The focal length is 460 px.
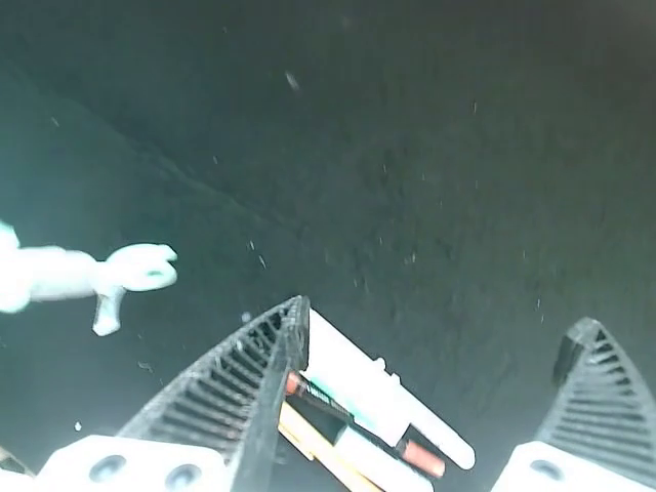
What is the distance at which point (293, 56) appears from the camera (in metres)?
0.339

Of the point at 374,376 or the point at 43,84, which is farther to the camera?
the point at 43,84

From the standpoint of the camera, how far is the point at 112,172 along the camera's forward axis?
1.057ft

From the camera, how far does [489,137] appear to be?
315mm

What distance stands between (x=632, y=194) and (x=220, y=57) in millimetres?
297

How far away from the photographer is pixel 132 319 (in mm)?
298

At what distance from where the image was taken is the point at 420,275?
0.970ft

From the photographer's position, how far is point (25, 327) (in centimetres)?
30.2

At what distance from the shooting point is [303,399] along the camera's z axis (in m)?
0.285

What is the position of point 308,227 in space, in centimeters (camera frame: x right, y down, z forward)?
(-1.0, -0.8, 30.3)

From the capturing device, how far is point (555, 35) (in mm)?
330

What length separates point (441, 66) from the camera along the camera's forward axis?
32.9 cm

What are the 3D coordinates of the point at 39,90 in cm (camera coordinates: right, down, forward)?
(-21.2, -11.0, 34.8)

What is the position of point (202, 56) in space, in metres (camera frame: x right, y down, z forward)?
(-0.089, -0.134, 0.344)

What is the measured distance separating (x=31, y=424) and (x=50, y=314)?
0.224 ft

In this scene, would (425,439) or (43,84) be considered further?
(43,84)

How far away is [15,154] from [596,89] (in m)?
0.410

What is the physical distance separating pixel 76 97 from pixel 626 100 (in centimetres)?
38.8

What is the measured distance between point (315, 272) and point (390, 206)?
6.5 cm

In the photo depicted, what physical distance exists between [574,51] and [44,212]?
383 mm
